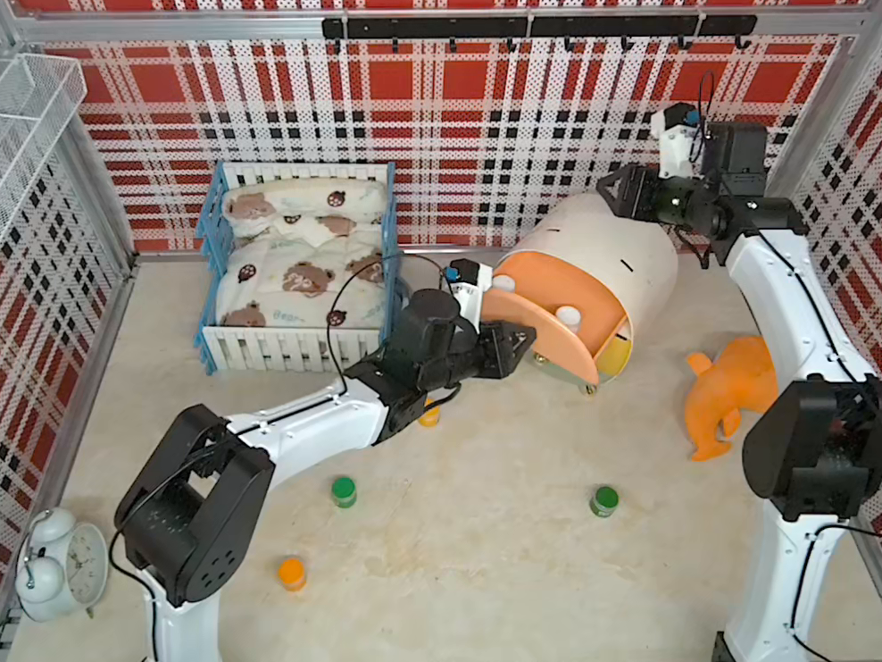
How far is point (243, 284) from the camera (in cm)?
107.4
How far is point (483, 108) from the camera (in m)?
1.061
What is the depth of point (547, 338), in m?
0.823
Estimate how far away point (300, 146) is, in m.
1.127
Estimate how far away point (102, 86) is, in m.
1.012
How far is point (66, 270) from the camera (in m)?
1.096
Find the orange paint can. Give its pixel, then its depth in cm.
(293, 577), 83.2 cm
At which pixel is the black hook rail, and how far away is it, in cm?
(336, 30), 89.7 cm
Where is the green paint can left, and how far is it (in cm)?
(343, 490), 90.2 cm
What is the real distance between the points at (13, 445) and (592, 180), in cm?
102.1
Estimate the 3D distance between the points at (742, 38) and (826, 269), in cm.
39.6
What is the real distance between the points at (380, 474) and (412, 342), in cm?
33.9
